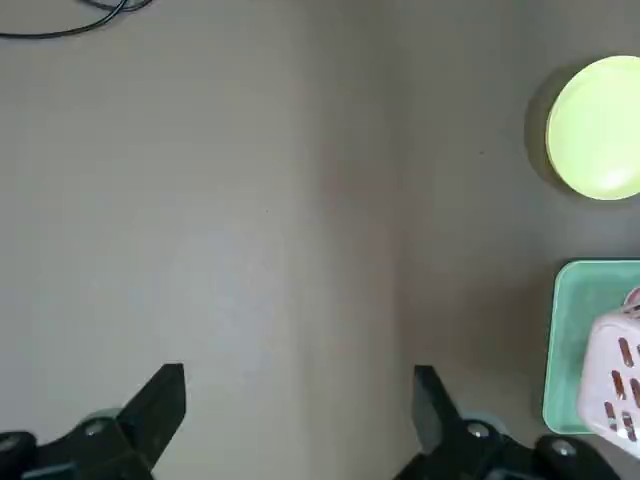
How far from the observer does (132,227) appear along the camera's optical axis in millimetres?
518

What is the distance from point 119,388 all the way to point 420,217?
19.22 inches

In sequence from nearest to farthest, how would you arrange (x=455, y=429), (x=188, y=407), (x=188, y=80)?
(x=455, y=429)
(x=188, y=80)
(x=188, y=407)

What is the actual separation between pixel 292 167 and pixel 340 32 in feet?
0.599

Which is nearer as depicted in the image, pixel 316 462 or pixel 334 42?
pixel 334 42

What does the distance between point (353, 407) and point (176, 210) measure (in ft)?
1.235

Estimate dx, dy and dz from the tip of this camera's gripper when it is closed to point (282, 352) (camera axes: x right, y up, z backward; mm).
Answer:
(-47, -101, -395)

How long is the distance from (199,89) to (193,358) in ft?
1.198

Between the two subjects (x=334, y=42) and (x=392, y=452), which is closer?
(x=334, y=42)

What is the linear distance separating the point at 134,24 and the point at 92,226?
264 mm

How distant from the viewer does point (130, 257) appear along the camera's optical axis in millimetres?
523

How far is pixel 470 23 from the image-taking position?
501mm

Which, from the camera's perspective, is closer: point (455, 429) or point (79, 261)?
point (455, 429)

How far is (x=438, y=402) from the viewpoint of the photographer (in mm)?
112

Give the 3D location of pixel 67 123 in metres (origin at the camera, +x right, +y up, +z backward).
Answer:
(-0.328, 0.157, -0.495)

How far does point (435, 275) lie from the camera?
21.48 inches

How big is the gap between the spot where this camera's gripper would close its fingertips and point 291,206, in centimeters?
38.3

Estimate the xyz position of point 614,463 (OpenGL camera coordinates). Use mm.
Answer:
(456, -340, -602)

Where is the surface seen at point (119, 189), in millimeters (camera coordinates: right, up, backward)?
(-267, 74, -510)

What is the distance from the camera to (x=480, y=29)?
503 millimetres

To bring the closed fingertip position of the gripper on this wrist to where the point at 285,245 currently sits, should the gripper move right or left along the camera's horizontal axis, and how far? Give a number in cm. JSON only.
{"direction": "left", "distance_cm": 4.1}

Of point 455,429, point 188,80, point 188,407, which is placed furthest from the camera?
point 188,407

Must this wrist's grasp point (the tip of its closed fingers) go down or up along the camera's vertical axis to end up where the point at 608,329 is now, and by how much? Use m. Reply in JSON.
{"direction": "down", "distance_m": 0.043}

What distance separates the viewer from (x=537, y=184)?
0.535 meters

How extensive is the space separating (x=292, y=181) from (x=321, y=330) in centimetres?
21.2

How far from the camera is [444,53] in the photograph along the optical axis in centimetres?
50.5

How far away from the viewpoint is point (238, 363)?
551 mm
